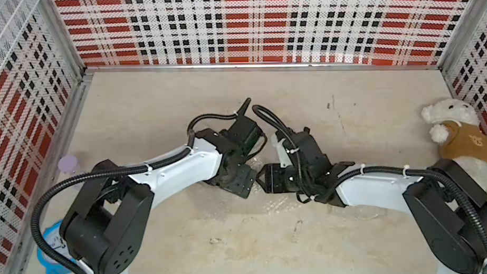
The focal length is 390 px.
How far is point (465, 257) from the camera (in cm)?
48.0
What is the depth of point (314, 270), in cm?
84.8
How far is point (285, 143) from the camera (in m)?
0.784
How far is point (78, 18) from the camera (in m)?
1.127
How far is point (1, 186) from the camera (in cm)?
88.9
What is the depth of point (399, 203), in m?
0.565
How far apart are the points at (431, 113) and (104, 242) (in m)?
0.906
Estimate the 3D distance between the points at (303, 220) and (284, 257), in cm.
9.9
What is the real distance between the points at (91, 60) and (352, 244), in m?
0.959
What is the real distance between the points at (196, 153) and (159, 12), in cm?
64.2
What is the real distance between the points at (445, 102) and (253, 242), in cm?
64.0
